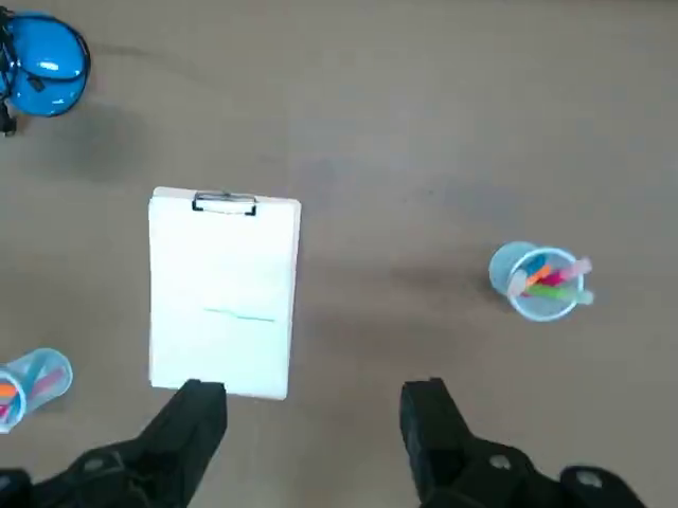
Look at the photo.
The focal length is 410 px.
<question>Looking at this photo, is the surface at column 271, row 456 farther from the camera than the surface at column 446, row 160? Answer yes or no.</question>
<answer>Yes.</answer>
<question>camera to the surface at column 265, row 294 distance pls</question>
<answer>About 61.2 centimetres.</answer>
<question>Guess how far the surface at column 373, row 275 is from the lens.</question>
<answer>About 60.0 centimetres.</answer>
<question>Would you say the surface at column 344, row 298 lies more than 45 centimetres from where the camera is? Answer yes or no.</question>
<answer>Yes.</answer>
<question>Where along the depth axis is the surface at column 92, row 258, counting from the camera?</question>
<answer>About 62.4 centimetres.</answer>
